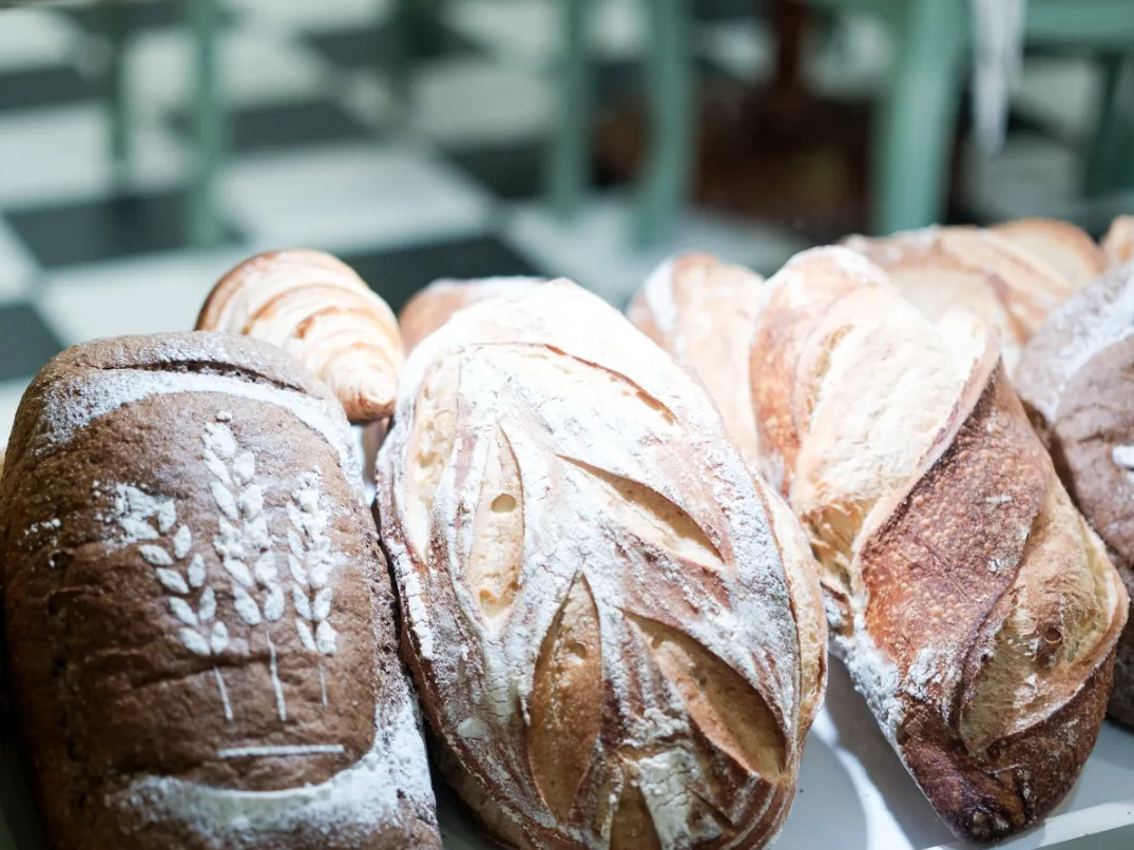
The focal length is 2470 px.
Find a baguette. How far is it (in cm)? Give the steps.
Position in the image: (935, 542)
Opposite edges: (819, 253), (1046, 810)
Size in pixels = √((1046 − 819)² + (810 − 253)²) = 601 px
Actual size ≈ 21.0 cm
Distance from the camera = focal length × actual size ÷ size in pixels = 2470 × 21.0 ÷ 601 = 86.3 cm
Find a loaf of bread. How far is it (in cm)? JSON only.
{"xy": [214, 677], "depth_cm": 77.0}
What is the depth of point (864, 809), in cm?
87.0
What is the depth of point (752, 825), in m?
0.803
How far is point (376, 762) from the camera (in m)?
0.788
